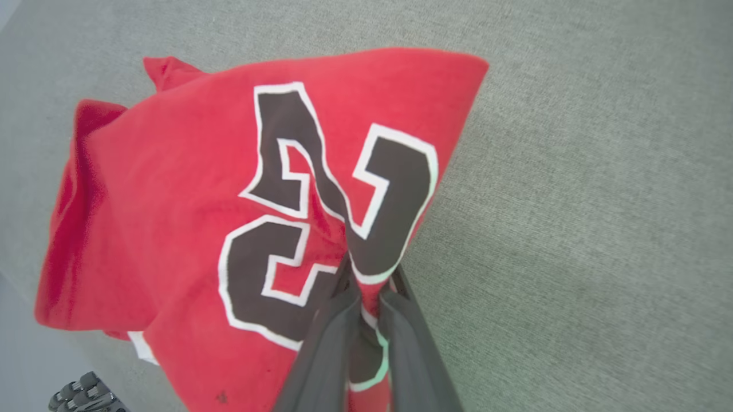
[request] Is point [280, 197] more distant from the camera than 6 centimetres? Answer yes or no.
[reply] Yes
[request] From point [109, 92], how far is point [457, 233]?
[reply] 30.7 centimetres
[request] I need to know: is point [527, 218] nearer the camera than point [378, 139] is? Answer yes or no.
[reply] No
